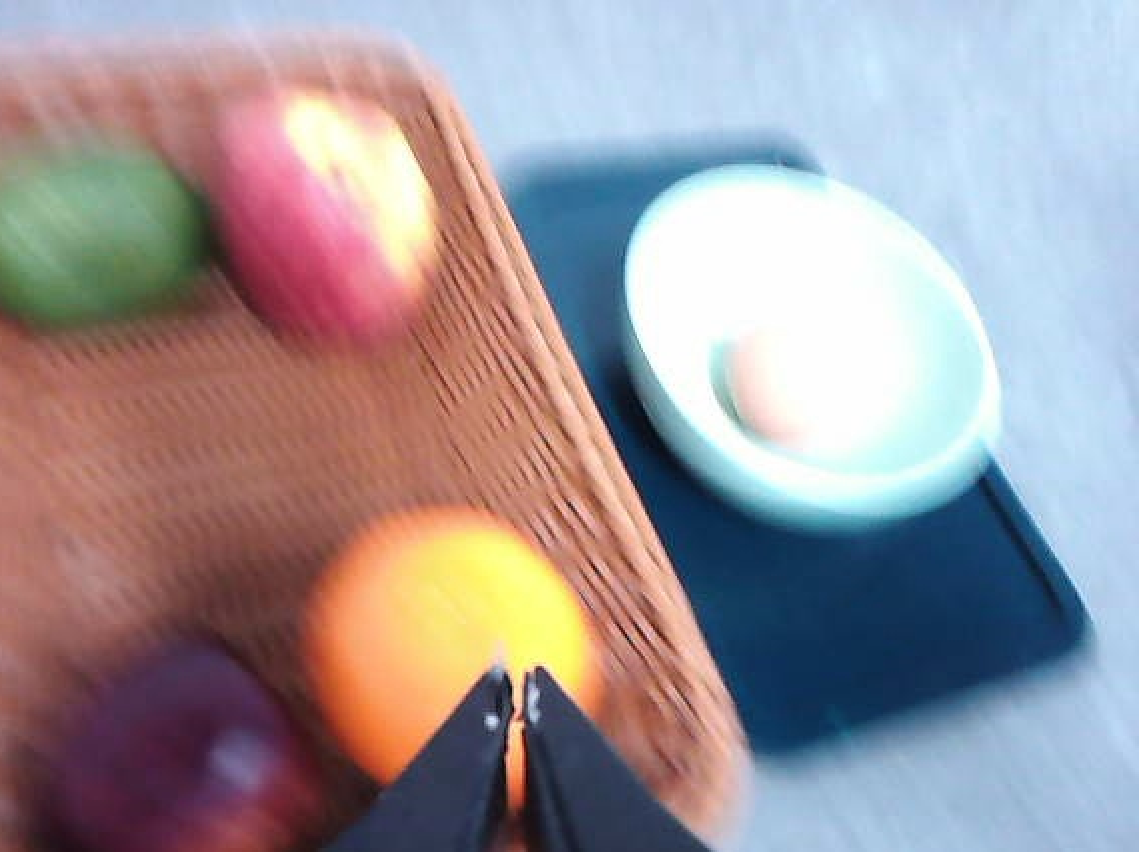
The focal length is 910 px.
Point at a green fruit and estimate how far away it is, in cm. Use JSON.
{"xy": [75, 229], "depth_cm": 28.2}
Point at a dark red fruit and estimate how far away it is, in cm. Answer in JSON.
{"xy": [181, 783], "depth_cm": 20.6}
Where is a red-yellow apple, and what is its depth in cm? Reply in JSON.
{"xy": [329, 211], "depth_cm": 28.4}
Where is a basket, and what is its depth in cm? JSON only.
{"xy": [161, 483], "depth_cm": 30.0}
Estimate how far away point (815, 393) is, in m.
0.36
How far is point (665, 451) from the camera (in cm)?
35.9
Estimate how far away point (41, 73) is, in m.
0.30
